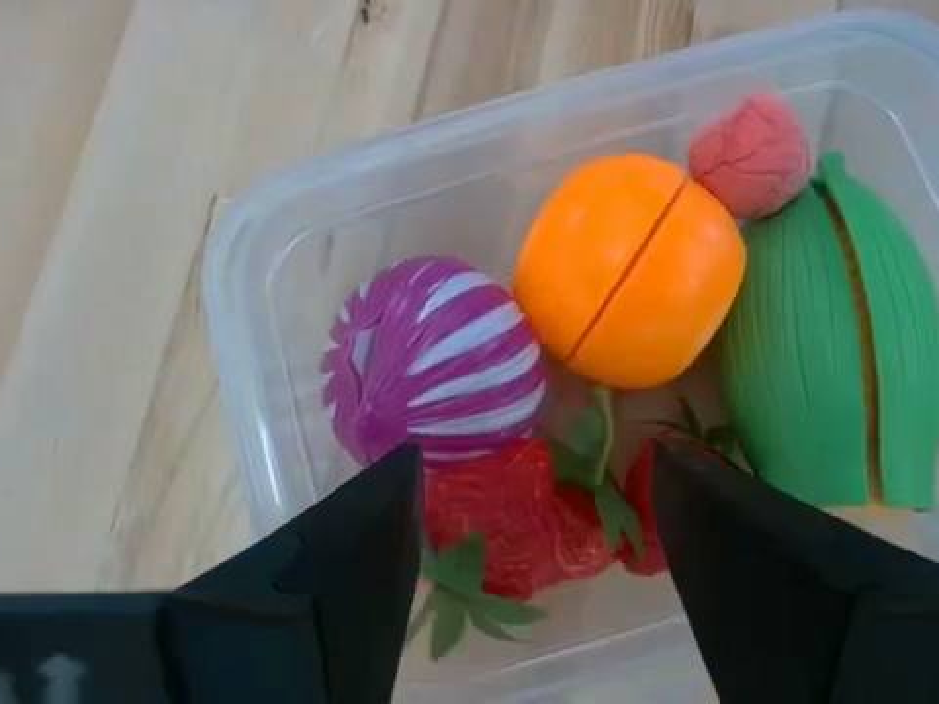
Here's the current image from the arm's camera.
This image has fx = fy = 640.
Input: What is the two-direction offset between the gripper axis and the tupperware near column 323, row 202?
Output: 4.3 centimetres to the left, 4.0 centimetres up
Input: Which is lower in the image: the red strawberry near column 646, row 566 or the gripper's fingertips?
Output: the red strawberry near column 646, row 566
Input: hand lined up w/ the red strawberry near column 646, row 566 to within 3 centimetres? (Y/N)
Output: N
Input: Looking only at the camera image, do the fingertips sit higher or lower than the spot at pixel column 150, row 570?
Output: higher
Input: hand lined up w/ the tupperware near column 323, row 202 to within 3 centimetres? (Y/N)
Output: N
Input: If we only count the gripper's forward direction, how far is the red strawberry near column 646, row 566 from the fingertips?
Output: about 2.5 centimetres
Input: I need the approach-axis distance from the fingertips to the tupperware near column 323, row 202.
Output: about 4.4 centimetres
